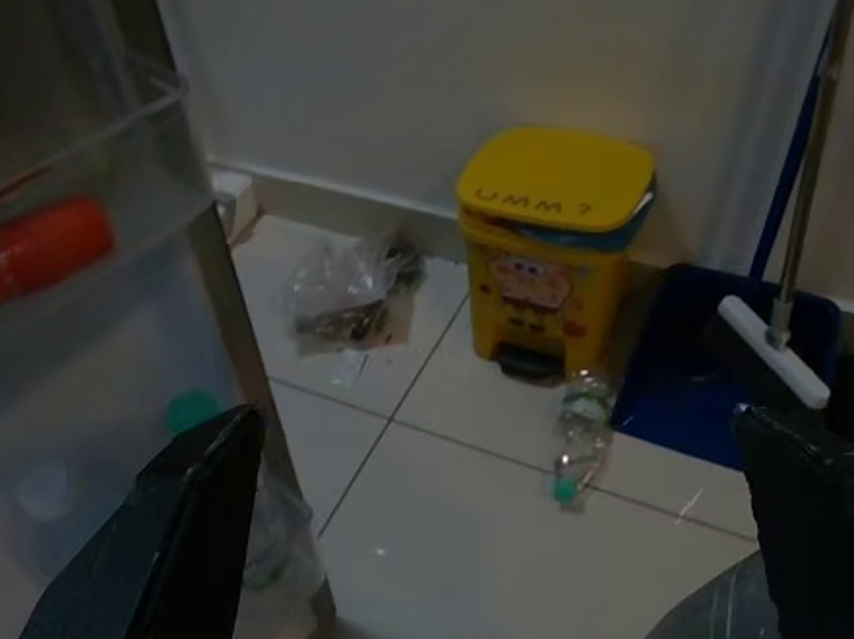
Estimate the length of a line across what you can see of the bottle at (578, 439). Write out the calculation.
Actual span ≈ 6.3 cm
Edge pixels: (562, 438), (608, 442)
Span in the image = √((608 - 562)² + (442 - 438)²) = 46 px
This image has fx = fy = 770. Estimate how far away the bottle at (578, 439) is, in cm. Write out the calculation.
Distance from the camera = focal length × actual span / span in the image = 770 × 6.3 / 46 = 105.5 cm
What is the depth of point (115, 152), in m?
0.294
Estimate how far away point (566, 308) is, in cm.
103.1
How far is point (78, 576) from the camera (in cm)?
7.2
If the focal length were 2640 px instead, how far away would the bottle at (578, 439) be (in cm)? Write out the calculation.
Distance from the camera = focal length × actual span / span in the image = 2640 × 6.3 / 46 = 361.6 cm
